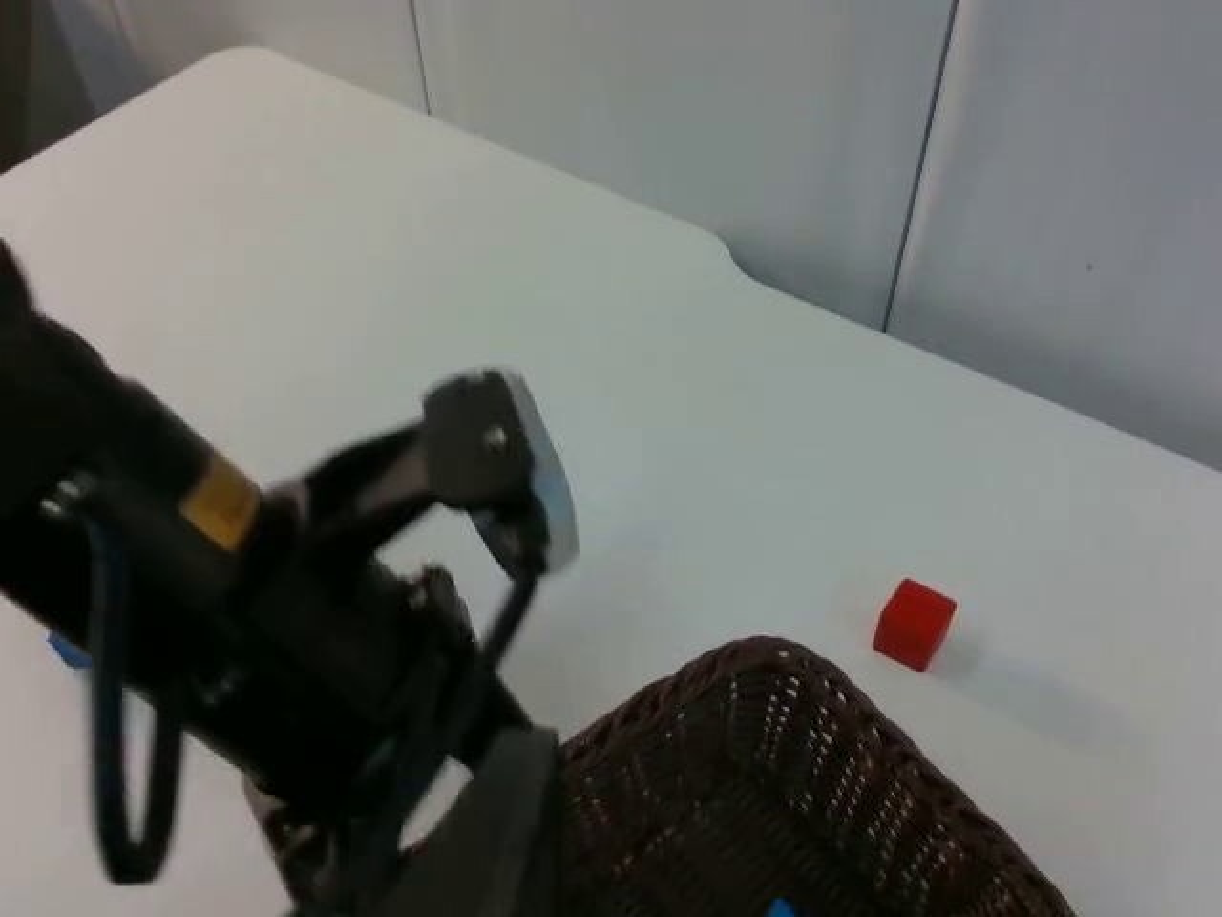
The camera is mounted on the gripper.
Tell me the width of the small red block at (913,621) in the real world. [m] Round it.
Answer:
Around 0.03 m
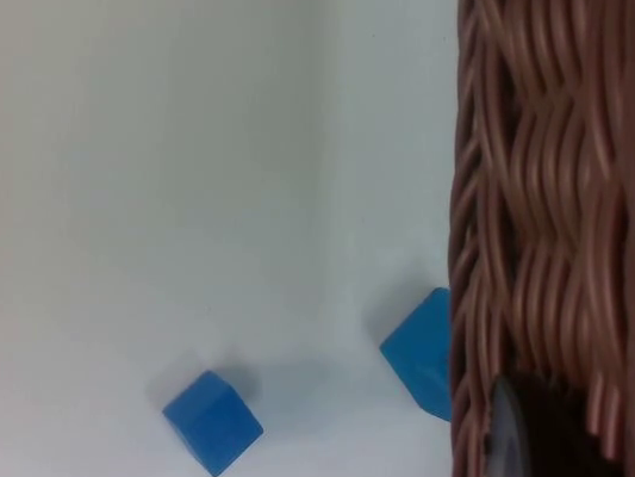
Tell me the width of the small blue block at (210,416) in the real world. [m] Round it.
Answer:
Around 0.04 m
